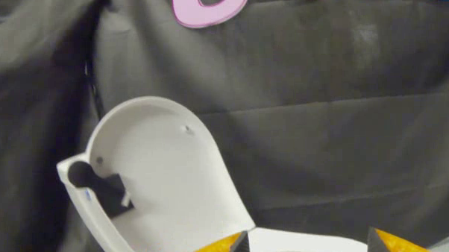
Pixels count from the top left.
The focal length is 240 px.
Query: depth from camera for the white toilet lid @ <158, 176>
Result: 50.0 cm or so.
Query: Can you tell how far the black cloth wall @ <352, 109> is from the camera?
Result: About 65.0 cm from the camera.
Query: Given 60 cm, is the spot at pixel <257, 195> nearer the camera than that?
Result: Nope.
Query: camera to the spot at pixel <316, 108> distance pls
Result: Close to 67.7 cm.
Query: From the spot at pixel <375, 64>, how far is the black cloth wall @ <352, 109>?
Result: Just about 17.6 cm.
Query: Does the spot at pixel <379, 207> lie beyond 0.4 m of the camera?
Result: Yep.
